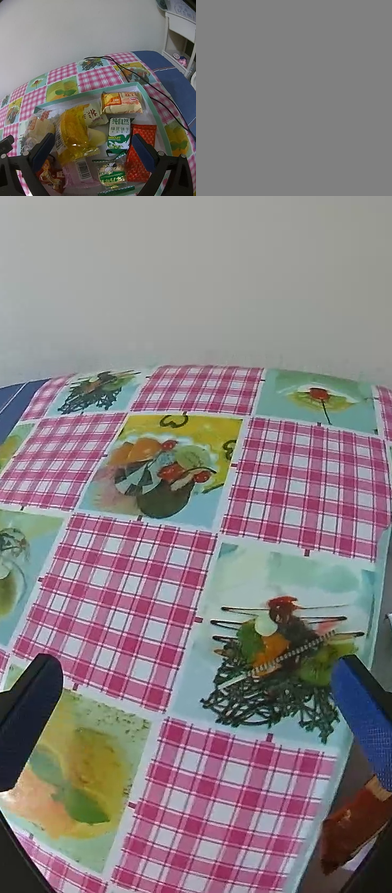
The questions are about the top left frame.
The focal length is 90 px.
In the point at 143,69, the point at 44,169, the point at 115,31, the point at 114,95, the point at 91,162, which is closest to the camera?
the point at 44,169

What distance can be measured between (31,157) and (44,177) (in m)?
0.09

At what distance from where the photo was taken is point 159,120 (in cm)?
15.7

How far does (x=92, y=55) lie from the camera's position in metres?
0.37

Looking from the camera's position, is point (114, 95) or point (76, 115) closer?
point (76, 115)

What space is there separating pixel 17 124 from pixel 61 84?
0.22 metres

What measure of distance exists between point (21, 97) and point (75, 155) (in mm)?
357

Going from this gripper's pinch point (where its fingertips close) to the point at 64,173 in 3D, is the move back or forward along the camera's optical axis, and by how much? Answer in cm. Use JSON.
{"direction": "back", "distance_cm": 1.9}

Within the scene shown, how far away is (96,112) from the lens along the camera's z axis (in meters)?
0.19

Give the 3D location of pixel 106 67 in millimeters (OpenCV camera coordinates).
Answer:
(28, -105, 311)

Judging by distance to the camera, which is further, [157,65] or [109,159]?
[157,65]

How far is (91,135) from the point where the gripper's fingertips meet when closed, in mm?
32

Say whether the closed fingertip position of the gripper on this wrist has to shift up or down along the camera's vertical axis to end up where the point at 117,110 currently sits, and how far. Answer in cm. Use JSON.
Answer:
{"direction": "up", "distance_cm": 2.3}

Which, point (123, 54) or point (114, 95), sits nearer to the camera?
point (114, 95)

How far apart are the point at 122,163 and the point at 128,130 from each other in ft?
0.19

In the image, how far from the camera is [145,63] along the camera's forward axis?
314mm

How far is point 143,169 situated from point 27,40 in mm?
523

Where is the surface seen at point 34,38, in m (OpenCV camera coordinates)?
(-0.240, -0.244, 0.245)

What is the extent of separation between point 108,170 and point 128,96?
0.15m

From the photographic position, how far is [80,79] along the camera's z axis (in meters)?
0.29

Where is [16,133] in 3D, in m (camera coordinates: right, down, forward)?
(-0.269, 0.111, 0.202)

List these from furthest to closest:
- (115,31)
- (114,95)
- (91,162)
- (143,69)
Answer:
1. (115,31)
2. (143,69)
3. (114,95)
4. (91,162)

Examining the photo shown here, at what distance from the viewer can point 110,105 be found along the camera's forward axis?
178mm

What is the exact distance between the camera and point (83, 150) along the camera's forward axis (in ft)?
0.35

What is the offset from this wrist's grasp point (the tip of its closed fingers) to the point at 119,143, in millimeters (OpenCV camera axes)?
(44, 29, 17)

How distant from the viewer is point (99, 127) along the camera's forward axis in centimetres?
18.9

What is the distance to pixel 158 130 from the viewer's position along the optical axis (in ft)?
0.52
